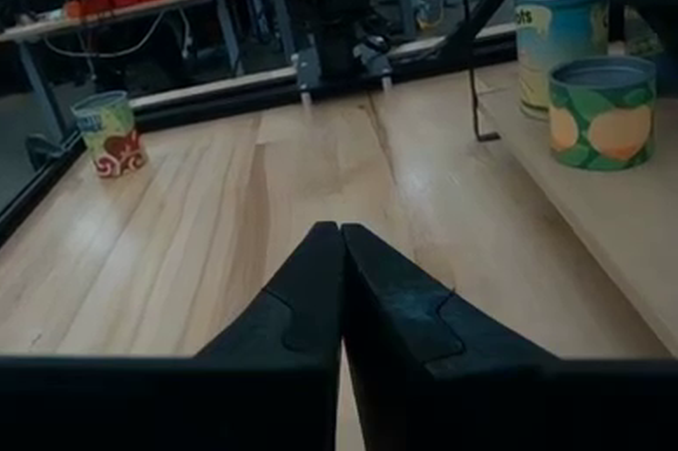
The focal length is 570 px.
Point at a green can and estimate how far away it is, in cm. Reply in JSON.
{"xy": [603, 114], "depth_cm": 35.2}
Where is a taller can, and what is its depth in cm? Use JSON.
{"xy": [556, 21], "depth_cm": 41.8}
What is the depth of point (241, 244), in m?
0.459
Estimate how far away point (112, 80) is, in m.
3.165
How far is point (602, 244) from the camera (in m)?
0.305
